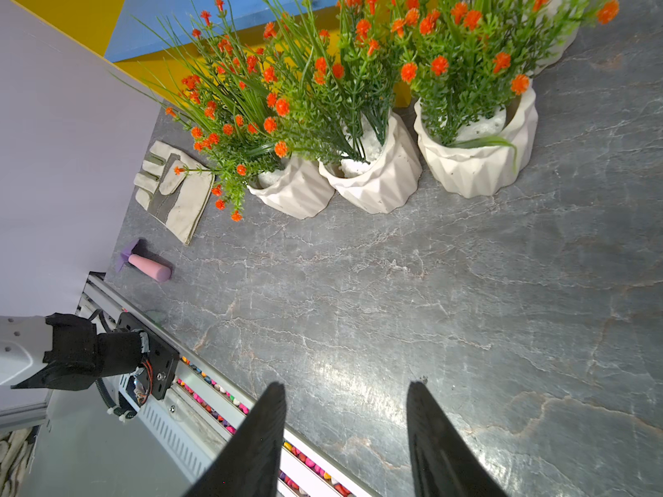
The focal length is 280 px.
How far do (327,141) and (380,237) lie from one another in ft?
0.44

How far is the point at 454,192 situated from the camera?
0.876ft

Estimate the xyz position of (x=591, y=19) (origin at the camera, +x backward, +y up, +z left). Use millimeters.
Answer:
(-125, 102, -124)

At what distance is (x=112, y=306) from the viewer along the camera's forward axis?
0.58 metres

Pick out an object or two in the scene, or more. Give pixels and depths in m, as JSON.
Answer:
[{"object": "work glove", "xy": [173, 189], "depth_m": 0.533}]

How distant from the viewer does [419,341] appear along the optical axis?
26.6 centimetres

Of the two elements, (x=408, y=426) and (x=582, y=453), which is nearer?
(x=408, y=426)

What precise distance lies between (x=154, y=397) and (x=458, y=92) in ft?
1.81

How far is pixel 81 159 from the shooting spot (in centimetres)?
58.5

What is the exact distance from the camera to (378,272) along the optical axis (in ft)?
0.99

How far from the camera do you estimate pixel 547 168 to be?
236mm

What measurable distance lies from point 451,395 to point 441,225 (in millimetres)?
146

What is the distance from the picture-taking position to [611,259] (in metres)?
0.20

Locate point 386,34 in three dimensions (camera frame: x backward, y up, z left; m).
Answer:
(-0.177, 0.130, -0.036)

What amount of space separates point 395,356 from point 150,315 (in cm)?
44.5

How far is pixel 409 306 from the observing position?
0.28m

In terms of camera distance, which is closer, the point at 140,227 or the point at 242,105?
the point at 242,105

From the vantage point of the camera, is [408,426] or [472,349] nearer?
[408,426]
